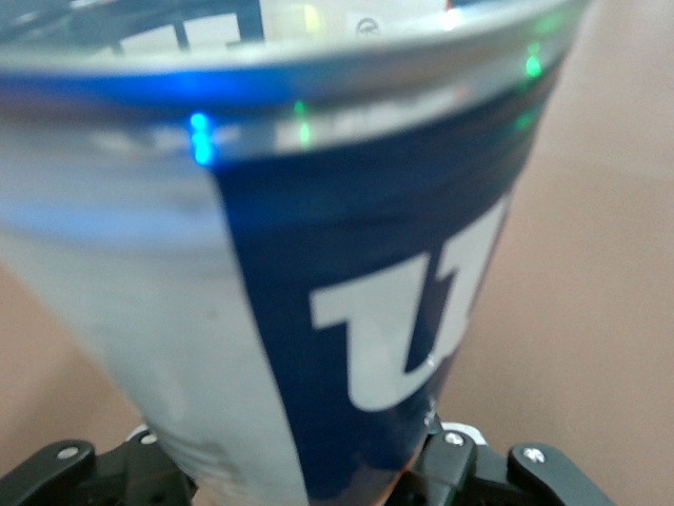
In terms of depth, which comes first from the camera: the spot at pixel <576, 291> or the can at <316, 263>?
the can at <316, 263>
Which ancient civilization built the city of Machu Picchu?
The Inca
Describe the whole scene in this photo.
A blue and silver can, seen close up, fills much of the view above a plain brownish surface. Black gripper parts with metal screws show at the bottom, and blue and green lights reflect off the shiny rim.
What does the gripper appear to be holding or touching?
The gripper's black fingers appear to be around a blue and silver can.
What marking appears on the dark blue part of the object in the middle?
Large white lettering
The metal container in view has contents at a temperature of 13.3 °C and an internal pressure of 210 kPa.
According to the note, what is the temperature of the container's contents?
The contents are at 13.3 °C.
